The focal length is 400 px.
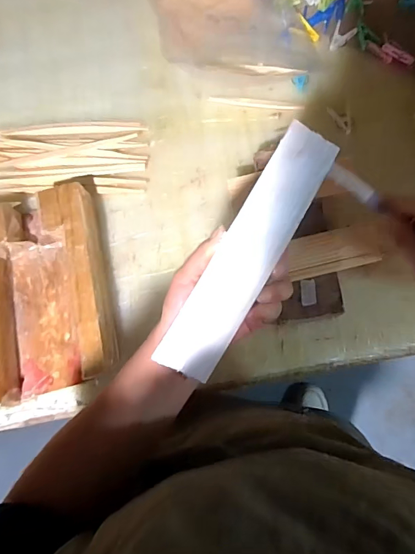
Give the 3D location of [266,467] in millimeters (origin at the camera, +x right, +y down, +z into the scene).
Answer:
(41, 127, 276)

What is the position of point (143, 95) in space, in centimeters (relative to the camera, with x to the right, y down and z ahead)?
(-10.7, -31.1, 68.8)

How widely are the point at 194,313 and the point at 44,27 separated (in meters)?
0.702

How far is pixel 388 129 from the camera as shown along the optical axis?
0.600 meters

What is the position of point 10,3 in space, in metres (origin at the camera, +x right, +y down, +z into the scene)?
(-0.360, -0.506, 0.759)

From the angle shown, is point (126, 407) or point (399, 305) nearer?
point (126, 407)

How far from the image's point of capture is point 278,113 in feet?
2.103

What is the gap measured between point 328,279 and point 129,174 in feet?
1.149

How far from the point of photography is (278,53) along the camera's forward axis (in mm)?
655

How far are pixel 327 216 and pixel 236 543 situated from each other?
402mm

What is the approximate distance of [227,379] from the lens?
0.546 meters

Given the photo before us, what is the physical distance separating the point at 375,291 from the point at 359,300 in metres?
0.027

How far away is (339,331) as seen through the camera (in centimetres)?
55.4

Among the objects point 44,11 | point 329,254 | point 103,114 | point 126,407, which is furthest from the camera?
point 44,11

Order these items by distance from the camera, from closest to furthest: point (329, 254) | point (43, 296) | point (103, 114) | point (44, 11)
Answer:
point (329, 254) → point (43, 296) → point (103, 114) → point (44, 11)

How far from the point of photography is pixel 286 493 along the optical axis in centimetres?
25.3

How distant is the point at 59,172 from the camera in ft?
2.149

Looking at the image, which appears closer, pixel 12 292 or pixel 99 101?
pixel 12 292

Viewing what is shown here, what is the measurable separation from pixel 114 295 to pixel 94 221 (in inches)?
4.59

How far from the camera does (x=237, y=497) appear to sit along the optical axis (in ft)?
0.818

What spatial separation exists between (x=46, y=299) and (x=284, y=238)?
15.82 inches

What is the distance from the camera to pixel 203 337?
0.348 meters
